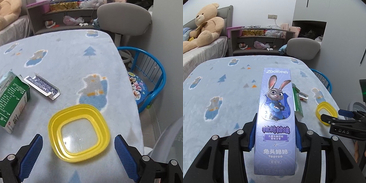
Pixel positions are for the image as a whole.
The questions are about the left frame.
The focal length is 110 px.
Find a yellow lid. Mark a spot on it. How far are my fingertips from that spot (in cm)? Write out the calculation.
Where the fingertips would meet: at (79, 137), depth ≈ 12.9 cm
Yellow lid: at (78, 132), depth ≈ 14.5 cm
Ahead = object depth - fingertip depth = 14.5 - 12.9 = 1.6 cm
Right of the fingertips ≈ -0.1 cm
Down from the fingertips ≈ -0.1 cm
Straight-line distance = √(ahead² + right² + down²) = √(1.6² + (-0.1)² + (-0.1)²) = 1.6 cm
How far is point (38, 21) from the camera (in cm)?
84.9
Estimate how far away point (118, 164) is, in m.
0.12
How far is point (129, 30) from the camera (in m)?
0.51
